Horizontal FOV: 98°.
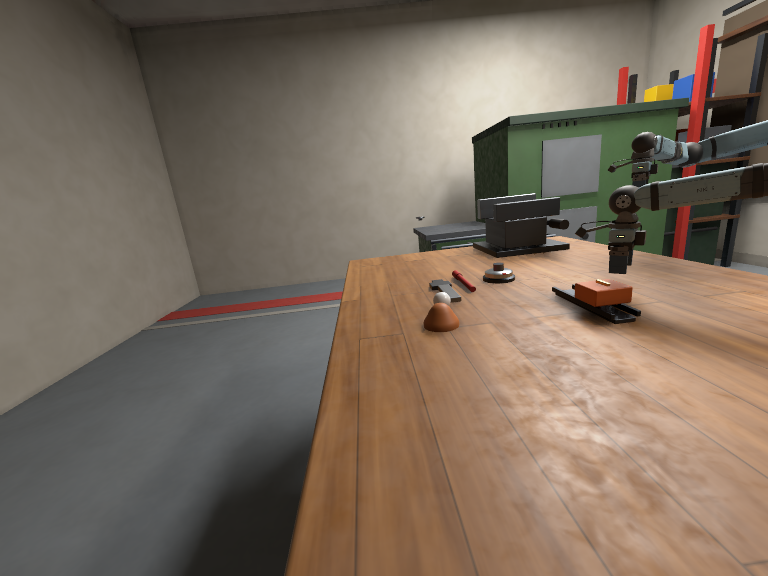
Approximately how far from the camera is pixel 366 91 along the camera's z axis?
4.63 metres

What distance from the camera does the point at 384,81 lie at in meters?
4.61

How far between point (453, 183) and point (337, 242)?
6.480 ft

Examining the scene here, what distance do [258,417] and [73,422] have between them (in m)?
1.27

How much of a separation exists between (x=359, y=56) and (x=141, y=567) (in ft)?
17.50

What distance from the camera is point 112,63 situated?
3.88 metres

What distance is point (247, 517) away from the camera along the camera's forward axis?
4.429 feet

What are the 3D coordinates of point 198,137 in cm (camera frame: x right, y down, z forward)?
(-258.7, -209.9, 464.3)

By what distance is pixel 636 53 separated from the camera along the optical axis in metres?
4.72

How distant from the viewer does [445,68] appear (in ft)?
15.15

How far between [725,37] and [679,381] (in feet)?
16.97

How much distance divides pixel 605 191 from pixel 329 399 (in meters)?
3.98

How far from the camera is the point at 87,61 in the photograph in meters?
3.51

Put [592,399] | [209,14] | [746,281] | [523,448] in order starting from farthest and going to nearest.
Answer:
[209,14] > [746,281] > [592,399] > [523,448]

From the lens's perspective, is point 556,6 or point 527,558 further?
point 556,6

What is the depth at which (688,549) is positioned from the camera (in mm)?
297

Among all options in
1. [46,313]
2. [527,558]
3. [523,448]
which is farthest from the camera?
[46,313]

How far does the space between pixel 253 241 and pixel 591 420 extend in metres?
5.20

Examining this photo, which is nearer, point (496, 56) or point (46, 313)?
point (46, 313)

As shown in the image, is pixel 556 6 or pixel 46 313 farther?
pixel 556 6

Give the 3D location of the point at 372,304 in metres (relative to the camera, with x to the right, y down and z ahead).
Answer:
(-0.037, 0.053, 1.072)

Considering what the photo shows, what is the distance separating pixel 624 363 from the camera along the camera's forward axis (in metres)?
0.59

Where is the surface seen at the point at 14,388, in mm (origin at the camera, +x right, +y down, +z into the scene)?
(-2713, 738, 2444)
